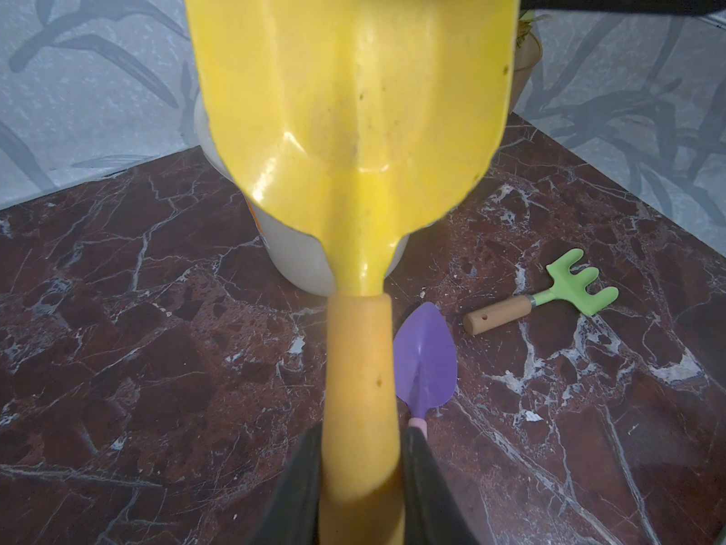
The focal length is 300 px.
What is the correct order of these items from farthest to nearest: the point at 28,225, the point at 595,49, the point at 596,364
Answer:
the point at 595,49 > the point at 28,225 > the point at 596,364

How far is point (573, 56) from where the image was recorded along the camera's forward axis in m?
0.545

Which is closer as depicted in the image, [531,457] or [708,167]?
[531,457]

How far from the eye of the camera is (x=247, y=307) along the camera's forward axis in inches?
13.75

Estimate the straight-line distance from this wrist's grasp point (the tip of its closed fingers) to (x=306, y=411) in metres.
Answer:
0.221

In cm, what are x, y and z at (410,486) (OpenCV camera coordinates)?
(1.0, 4.2, 6.4)

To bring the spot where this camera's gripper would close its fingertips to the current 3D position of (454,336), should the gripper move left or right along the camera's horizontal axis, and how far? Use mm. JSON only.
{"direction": "right", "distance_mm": 104}

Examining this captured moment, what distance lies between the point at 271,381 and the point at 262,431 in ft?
0.142

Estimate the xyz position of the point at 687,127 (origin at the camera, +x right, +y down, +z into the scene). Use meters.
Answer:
(0.495, -0.206, 0.464)

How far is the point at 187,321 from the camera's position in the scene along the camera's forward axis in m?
0.336

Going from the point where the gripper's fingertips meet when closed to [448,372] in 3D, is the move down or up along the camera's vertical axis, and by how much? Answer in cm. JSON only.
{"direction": "down", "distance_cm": 4.7}

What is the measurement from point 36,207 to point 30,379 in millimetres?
238

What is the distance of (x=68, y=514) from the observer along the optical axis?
0.246 metres

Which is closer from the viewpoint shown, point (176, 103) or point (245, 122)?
point (245, 122)

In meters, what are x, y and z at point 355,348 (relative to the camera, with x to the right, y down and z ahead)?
(-0.002, 0.018, 0.077)

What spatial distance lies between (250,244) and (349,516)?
372 mm

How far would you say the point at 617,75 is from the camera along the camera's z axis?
506 mm

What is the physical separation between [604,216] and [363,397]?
1.792 ft

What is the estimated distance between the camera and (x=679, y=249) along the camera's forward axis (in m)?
0.436

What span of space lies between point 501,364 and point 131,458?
364 millimetres

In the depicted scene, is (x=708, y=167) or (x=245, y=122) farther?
(x=708, y=167)

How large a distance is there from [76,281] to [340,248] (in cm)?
42.7

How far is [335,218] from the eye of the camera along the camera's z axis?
0.080 metres

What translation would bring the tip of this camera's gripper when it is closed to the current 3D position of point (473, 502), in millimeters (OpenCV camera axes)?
(97, 137, 171)

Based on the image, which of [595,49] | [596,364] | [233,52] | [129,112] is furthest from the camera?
[595,49]

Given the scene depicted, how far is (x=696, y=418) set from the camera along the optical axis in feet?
1.032

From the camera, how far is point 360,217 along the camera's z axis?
0.258 feet
